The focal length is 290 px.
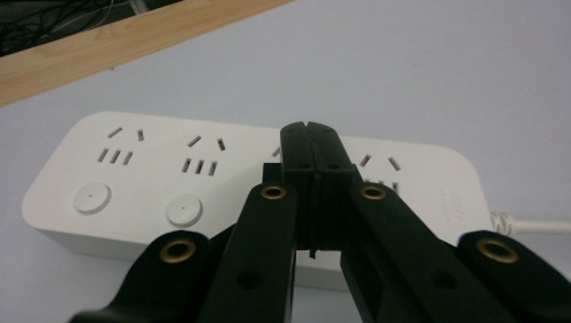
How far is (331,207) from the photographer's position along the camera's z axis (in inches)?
3.32

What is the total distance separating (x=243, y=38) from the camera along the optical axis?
0.820ft

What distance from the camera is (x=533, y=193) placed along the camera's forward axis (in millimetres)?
166

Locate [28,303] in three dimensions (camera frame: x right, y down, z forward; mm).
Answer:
(-117, 66, 133)

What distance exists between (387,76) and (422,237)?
187 millimetres

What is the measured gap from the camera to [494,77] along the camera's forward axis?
0.730 feet

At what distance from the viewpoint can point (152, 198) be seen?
0.419 ft

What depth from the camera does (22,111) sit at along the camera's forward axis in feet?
0.662

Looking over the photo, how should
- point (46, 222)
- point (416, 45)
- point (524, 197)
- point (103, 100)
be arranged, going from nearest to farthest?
point (46, 222), point (524, 197), point (103, 100), point (416, 45)

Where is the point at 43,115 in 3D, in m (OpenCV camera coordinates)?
(-0.166, -0.032, 0.200)

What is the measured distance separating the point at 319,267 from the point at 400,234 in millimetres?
46

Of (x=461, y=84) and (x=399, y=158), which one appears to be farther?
(x=461, y=84)

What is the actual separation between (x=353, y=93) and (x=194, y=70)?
0.123 metres

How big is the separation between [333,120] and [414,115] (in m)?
0.056

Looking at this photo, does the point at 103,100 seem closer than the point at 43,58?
Yes

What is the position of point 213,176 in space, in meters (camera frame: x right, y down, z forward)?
(-0.032, 0.007, 0.134)

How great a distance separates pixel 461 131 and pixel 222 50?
18.9 centimetres

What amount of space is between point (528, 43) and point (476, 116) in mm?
112

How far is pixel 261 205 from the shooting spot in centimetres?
7.2

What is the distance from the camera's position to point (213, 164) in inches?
5.50

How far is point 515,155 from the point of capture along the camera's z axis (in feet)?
0.594

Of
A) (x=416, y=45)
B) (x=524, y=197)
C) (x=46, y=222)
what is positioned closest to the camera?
(x=46, y=222)

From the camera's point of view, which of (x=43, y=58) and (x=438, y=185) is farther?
(x=43, y=58)
